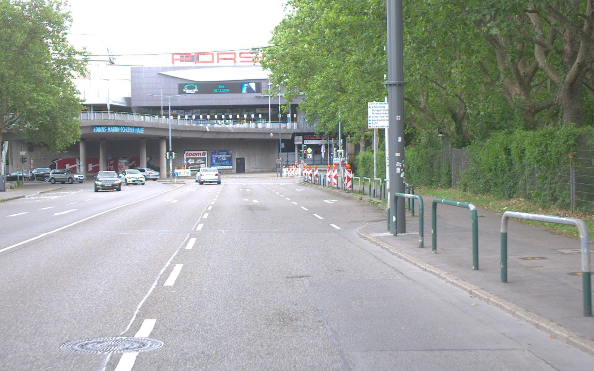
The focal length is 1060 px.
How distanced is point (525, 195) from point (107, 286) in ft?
74.9

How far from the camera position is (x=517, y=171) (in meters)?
35.4

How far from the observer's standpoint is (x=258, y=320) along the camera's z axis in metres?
10.7

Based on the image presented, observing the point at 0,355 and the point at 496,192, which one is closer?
the point at 0,355

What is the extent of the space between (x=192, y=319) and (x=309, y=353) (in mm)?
2173

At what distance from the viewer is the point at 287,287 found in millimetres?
13484

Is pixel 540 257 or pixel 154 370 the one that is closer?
pixel 154 370

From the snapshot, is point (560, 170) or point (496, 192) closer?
point (560, 170)

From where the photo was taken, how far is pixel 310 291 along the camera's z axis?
13112mm

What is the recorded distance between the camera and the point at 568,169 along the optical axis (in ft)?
90.5

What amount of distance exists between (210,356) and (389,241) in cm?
1239

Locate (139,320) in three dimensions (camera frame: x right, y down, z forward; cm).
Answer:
(-156, 139, 1063)

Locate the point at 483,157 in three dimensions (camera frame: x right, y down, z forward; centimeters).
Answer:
(767, -96, 4311)

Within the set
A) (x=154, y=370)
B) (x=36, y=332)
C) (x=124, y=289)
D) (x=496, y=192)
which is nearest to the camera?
(x=154, y=370)

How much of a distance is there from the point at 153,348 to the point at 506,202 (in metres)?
27.6

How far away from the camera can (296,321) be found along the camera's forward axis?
10670 mm

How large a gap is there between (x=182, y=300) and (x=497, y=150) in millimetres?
27652

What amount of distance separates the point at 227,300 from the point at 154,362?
395cm

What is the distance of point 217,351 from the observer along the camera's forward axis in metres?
8.84

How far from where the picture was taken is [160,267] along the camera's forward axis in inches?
636

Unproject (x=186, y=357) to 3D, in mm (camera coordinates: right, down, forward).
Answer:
(-875, 1407, 8551)

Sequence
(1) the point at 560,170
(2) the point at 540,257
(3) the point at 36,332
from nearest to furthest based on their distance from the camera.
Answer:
(3) the point at 36,332
(2) the point at 540,257
(1) the point at 560,170

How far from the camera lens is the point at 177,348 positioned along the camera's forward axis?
8985 mm
